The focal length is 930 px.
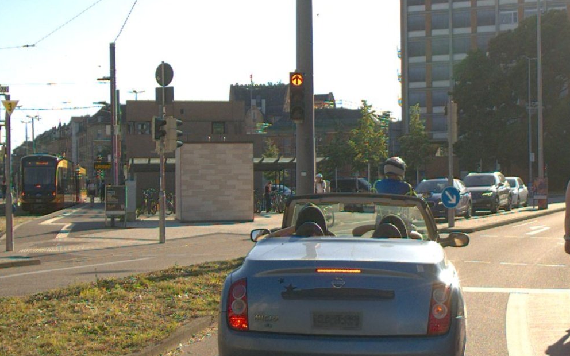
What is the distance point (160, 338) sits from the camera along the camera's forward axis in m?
8.30

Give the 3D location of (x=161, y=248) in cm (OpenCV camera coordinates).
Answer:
(-300, 163, 2282)

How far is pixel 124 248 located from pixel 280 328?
677 inches

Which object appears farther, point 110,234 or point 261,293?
point 110,234

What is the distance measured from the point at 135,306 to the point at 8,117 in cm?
1277

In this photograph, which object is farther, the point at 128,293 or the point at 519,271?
the point at 519,271

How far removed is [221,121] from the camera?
7297 centimetres

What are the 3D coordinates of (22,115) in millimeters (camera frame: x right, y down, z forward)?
(-6120, -1405, 22003)

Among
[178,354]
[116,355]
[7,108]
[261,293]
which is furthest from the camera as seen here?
[7,108]

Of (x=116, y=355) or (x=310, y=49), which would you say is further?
(x=310, y=49)

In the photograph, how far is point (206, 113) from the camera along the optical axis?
238ft

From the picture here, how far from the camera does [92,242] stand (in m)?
24.9

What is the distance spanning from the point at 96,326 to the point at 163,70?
16.6 meters

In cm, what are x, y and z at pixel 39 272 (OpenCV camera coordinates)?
(-429, 158, 1653)

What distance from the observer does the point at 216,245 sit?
923 inches

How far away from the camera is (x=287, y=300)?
5.82m

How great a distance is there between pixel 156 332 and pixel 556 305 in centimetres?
526

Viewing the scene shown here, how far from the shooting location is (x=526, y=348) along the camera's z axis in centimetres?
845

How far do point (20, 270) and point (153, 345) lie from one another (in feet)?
33.7

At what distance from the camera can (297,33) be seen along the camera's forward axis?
16.5m

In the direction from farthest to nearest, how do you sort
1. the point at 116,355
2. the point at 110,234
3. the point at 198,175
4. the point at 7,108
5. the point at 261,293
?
1. the point at 198,175
2. the point at 110,234
3. the point at 7,108
4. the point at 116,355
5. the point at 261,293

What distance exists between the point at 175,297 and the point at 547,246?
12141 millimetres

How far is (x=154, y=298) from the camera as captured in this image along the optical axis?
10.7m
